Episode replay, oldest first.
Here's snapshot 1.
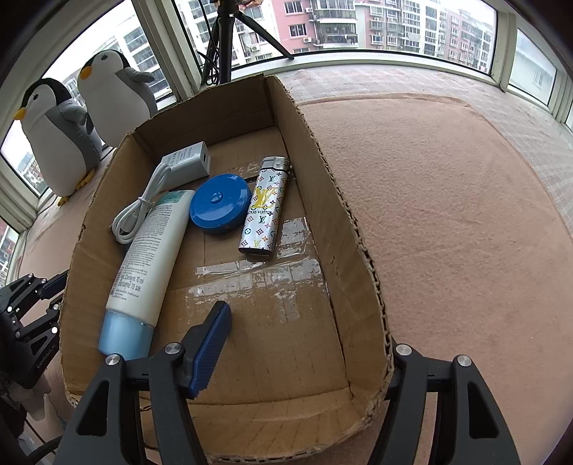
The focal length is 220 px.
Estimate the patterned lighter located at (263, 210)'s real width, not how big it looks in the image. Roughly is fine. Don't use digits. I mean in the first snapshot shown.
one inch
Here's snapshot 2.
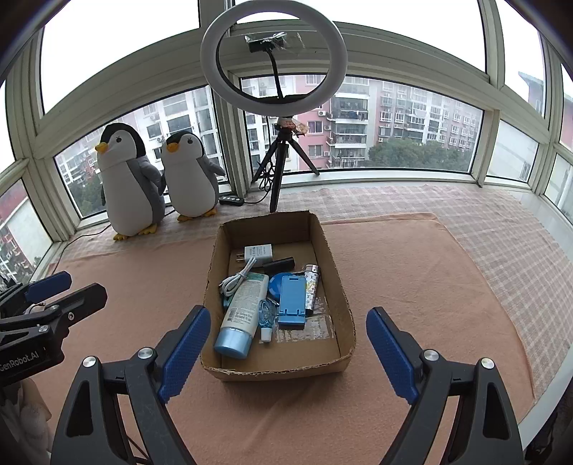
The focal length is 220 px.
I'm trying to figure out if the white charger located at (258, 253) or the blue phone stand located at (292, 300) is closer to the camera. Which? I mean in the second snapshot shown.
the blue phone stand
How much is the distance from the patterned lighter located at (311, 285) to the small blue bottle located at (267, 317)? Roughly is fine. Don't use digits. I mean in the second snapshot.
four inches
